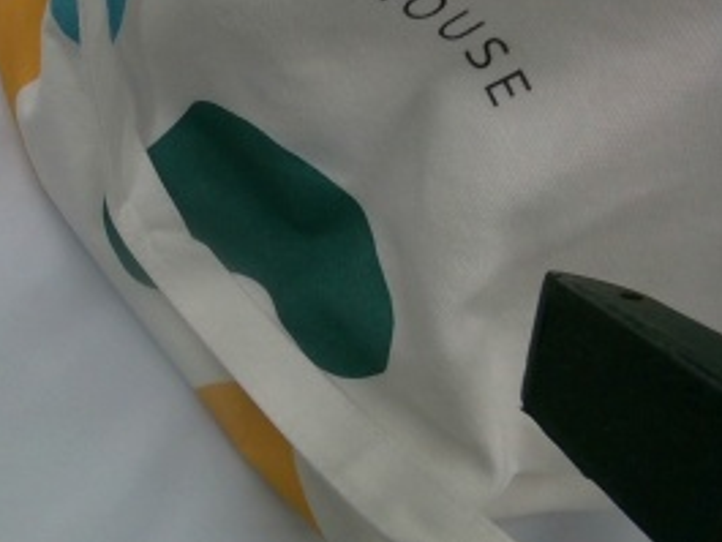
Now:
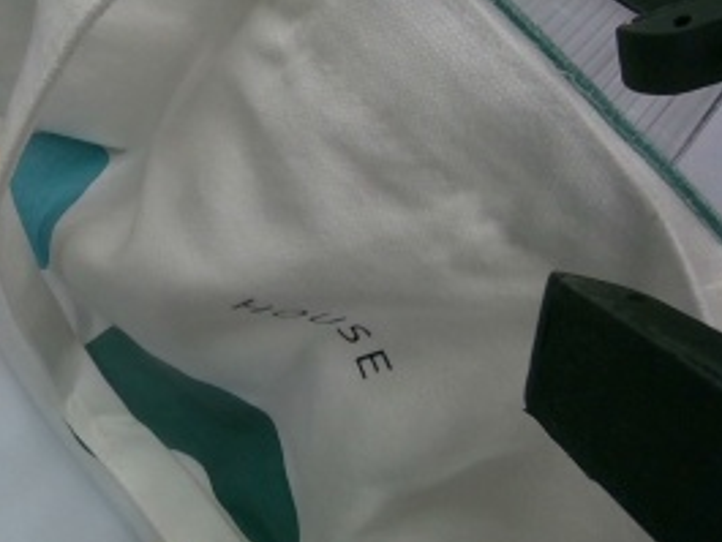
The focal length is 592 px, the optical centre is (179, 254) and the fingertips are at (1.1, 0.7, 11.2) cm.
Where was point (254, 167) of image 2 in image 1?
out of view
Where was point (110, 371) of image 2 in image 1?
[171, 181]
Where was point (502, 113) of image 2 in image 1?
out of view
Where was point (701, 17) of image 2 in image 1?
out of view
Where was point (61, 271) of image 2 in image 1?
[136, 24]
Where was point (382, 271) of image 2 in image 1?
out of view
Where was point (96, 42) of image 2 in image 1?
out of view
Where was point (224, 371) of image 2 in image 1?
[318, 134]
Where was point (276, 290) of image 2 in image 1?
out of view
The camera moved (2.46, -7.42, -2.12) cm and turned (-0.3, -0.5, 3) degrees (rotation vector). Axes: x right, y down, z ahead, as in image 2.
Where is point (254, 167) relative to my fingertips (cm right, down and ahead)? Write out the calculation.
In image 1: out of view, so can't triangulate
Depth ≈ 13.4 cm
Right of the camera = (x − centre x) × depth / focal length = (254 − 179) × 13.4 / 592 = 1.7 cm
Down from the camera = (y − centre y) × depth / focal length = (167 − 254) × 13.4 / 592 = -2.0 cm
Offset = (right, down, depth) − fingertips = (1.7, -2.0, 13.4) − (1.1, 0.7, 11.2) = (0.6, -2.7, 2.2) cm
Would the fingertips close on that exact spot? no
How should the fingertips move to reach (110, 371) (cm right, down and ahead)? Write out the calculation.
In image 1: (171, 181)
Lens distortion: small
Without the rotation = (171, 181) rotated by (0.3, 0.5, -3) degrees = (172, 178)
Disparity in y = 178 − 371 = -193 px
Pixels from centre = 178 − 254 = -76 px
Depth = (focal length × move down − pixels from centre × move ahead) / disparity = (592 × (-7.42) − (-76) × (-2.12)) / (-193) = (-4392.64 − 161.12) / (-193) = -4553.76 / (-193) = 23.6 cm
Right of the camera = (x − centre x) × depth / focal length = (110 − 179) × 23.6 / 592 = -2.8 cm
Down from the camera = (y − centre y) × depth / focal length = (371 − 254) × 23.6 / 592 = 4.7 cm
Offset = (right, down, depth) − fingertips = (-2.8, 4.7, 23.6) − (1.1, 0.7, 11.2) = (-3.9, 4.0, 12.4) cm
Would the fingertips close on that exact spot? no
